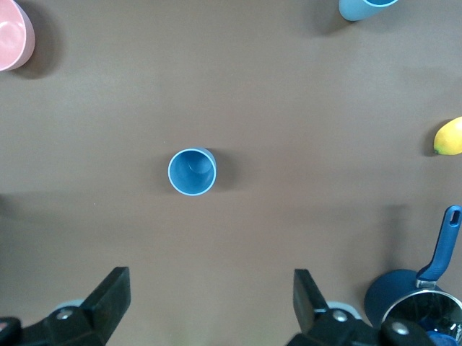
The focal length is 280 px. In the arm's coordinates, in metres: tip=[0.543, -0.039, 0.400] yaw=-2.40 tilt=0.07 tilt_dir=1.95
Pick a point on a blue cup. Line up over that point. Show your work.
Blue cup: at (193, 166)
Going straight down, the gripper lands at: (230, 166)
Offset right in the image ≈ -0.074 m
Offset up in the image ≈ 0.004 m
Image right, in the arm's axes = (cos(yaw), sin(yaw)) = (cos(-2.40), sin(-2.40)) = (-0.737, -0.675)
Image up, in the arm's axes = (-sin(yaw), cos(yaw)) = (0.675, -0.737)
Move = offset right · image right + offset up · image up = -0.074 · (-0.737, -0.675) + 0.004 · (0.675, -0.737) = (0.057, 0.047) m
Goal = tip + move = (0.543, -0.039) + (0.057, 0.047) = (0.600, 0.008) m
Length of the move = √(0.057² + 0.047²) = 0.074 m
Lined up to begin with (within 0.02 m)? 0.074 ≥ 0.02, so no
